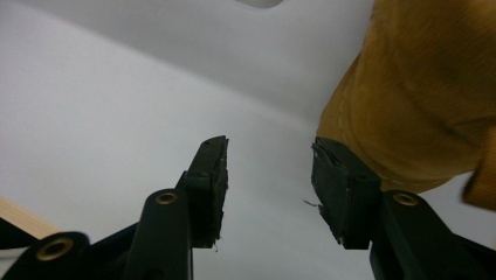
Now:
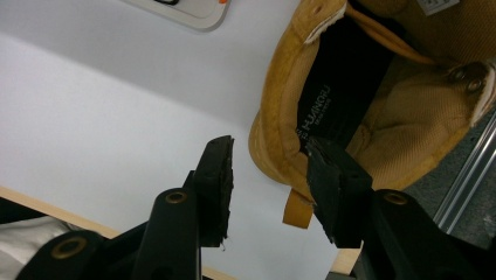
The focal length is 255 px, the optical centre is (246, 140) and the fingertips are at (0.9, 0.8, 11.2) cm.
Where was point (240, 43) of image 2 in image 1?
[306, 20]
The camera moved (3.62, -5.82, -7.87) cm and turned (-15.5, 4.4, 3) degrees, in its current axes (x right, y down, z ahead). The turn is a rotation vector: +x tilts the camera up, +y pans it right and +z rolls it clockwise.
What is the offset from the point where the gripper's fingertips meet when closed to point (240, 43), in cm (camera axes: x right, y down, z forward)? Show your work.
In image 1: (306, 20)
Lens distortion: small
Without the rotation = (306, 20) rotated by (15.5, -4.4, -3) degrees = (286, -80)
Shift in y = -80 - 43 = -123 px
Pixels from centre = -80 - 140 = -220 px
Depth = (focal length · move down - pixels from centre · move ahead) / shift = (255 · (-5.82) - (-220) · (-7.87)) / (-123) = (-1484.1 - 1731.4) / (-123) = -3215.5 / (-123) = 26.1 cm
Right of the camera = (x - centre x) · depth / focal length = (240 - 246) · 26.1 / 255 = -0.6 cm
Down from the camera = (y - centre y) · depth / focal length = (43 - 140) · 26.1 / 255 = -9.9 cm
Offset = (right, down, depth) - fingertips = (-0.6, -9.9, 26.1) - (0.9, 0.8, 11.2) = (-1.5, -10.7, 14.9) cm
Would closing now pinch that exact spot? no
